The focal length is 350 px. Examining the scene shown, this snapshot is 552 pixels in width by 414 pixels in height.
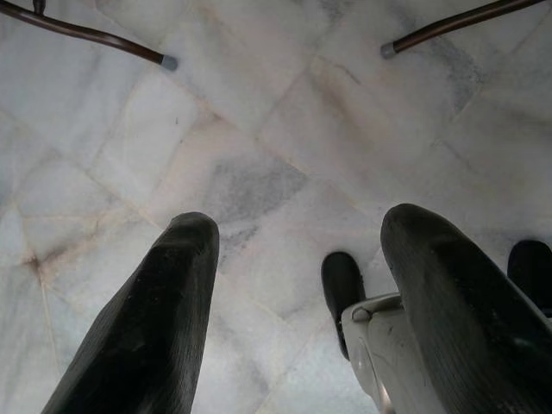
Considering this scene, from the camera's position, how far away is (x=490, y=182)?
2.033 feet

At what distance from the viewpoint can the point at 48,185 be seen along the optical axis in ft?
2.391

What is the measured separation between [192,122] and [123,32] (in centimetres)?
25.1

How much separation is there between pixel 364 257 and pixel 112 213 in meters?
0.501

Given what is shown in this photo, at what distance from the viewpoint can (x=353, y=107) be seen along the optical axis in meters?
0.655

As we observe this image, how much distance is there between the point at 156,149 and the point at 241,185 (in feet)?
0.617

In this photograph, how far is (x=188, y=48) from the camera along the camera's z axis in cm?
70.1

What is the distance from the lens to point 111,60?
725 millimetres

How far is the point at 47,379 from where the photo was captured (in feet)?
2.332

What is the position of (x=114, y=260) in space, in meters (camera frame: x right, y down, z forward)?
(-0.327, 0.108, 0.699)

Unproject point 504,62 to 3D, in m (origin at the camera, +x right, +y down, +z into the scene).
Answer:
(0.409, -0.262, 0.629)

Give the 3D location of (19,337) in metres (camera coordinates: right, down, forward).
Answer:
(-0.534, 0.270, 0.723)

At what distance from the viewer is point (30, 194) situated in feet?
2.407

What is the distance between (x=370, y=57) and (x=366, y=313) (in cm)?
50.7

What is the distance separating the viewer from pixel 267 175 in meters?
0.667

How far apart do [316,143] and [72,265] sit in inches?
21.65

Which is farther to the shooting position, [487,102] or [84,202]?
[84,202]

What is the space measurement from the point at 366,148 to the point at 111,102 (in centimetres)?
52.3

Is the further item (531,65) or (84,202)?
(84,202)

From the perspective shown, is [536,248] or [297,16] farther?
[297,16]

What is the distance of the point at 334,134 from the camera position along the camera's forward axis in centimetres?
65.6
